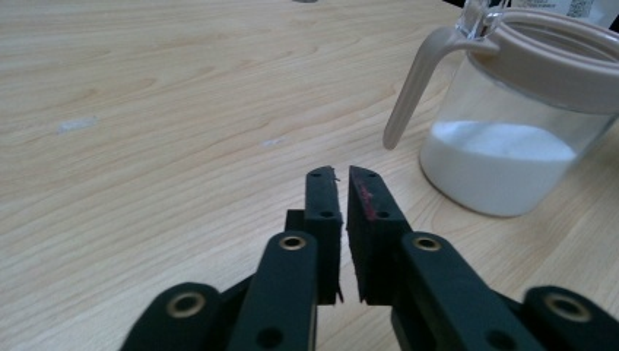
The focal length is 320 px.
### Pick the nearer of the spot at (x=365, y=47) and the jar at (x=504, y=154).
The jar at (x=504, y=154) is closest.

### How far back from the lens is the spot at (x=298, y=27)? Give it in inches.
About 14.6 in from the camera.

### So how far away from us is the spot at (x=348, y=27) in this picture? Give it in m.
It's roughly 0.392 m from the lens.

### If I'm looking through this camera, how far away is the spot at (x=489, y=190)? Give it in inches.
7.0 in.

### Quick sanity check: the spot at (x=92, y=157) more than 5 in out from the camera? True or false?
true

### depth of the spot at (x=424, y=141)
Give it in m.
Its depth is about 0.237 m.

